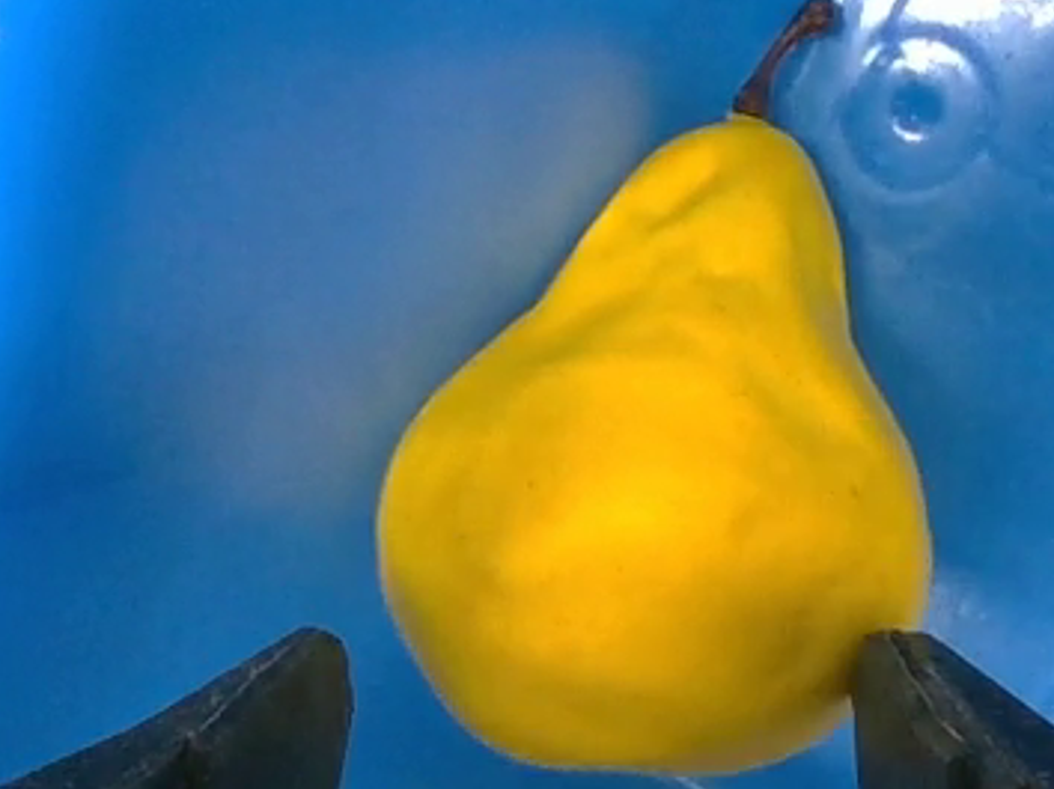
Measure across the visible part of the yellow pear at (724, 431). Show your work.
Physical size ≈ 5.9 cm
Edge pixels: (555, 280), (922, 608)
Size in the image = √((922 - 555)² + (608 - 280)²) = 492 px
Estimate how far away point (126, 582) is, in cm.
12.7
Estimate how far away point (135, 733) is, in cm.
10.7
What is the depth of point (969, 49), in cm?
18.0
